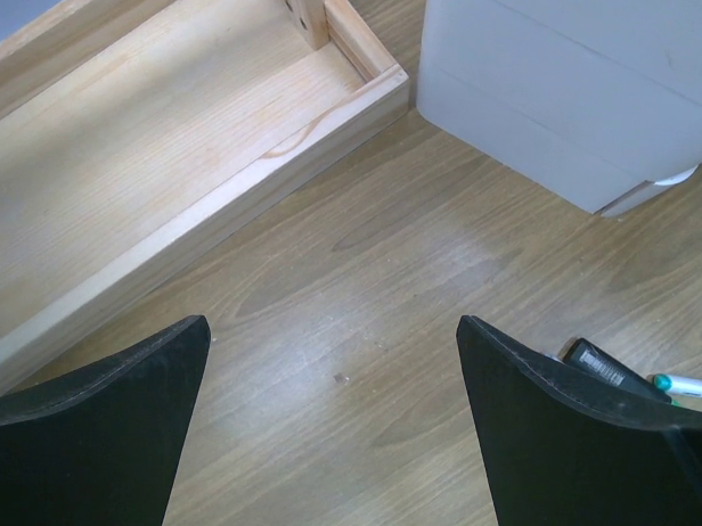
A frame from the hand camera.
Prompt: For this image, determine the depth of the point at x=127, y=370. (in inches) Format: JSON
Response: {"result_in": 3.8}

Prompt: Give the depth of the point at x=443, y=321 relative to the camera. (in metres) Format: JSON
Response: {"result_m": 0.353}

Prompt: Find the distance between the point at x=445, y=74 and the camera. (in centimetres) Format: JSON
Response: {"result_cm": 31.2}

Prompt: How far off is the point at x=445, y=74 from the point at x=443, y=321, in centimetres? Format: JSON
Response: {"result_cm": 18.3}

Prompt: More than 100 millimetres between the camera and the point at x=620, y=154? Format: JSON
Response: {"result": true}

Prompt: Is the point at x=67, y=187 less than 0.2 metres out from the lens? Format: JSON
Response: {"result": false}

